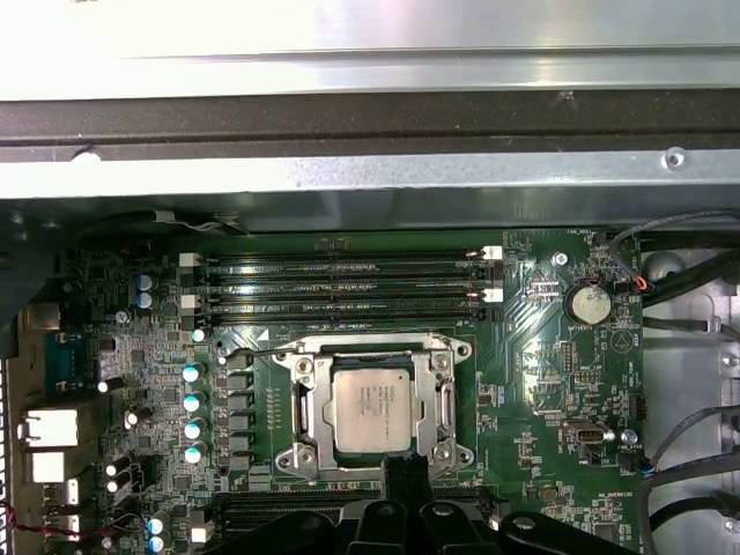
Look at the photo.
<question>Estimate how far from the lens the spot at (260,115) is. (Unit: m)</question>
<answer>about 0.088 m</answer>
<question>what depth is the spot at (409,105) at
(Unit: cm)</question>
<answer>about 8.8 cm</answer>
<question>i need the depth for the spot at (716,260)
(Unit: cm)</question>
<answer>about 24.6 cm</answer>
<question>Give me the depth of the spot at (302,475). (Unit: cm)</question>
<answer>about 23.6 cm</answer>
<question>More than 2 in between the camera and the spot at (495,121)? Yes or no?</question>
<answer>yes</answer>
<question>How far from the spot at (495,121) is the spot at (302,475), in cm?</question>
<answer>about 20.5 cm</answer>
